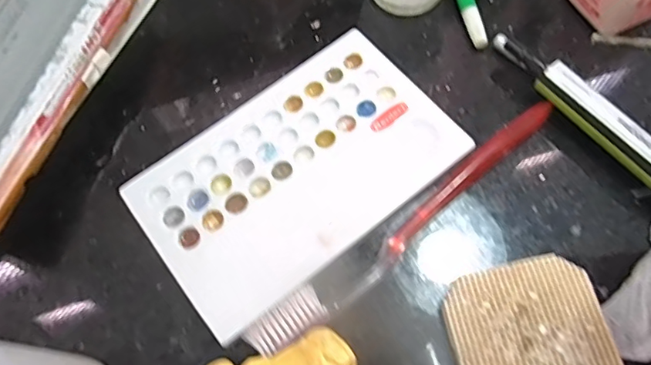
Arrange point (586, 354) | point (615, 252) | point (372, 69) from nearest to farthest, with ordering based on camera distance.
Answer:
point (586, 354)
point (615, 252)
point (372, 69)

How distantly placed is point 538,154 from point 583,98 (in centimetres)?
3.4

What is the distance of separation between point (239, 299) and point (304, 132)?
9.0 cm

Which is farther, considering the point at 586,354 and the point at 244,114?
the point at 244,114

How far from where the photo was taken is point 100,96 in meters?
0.30

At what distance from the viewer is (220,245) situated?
0.806 feet

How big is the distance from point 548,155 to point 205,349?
192 millimetres

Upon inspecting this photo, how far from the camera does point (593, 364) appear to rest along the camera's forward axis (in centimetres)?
22.0

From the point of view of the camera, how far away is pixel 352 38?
0.949 feet

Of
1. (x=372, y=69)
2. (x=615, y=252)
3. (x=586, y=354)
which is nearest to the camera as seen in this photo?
(x=586, y=354)

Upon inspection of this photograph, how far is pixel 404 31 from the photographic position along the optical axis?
304 mm

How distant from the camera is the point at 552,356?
22.2cm

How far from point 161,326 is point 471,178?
166 millimetres

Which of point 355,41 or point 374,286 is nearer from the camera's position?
point 374,286

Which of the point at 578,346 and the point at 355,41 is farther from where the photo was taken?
the point at 355,41

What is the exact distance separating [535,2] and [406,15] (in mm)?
77

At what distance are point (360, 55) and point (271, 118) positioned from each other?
60mm

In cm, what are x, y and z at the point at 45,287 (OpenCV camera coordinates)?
(-13.5, 5.1, 25.3)

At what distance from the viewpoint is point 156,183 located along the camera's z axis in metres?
0.26

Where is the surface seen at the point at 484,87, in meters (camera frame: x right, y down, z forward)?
(0.087, -0.052, 0.288)

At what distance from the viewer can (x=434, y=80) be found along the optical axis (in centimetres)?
29.0

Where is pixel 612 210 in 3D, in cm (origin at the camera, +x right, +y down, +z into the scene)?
(14.0, 1.4, 25.6)

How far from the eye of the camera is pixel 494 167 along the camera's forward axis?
0.27 m
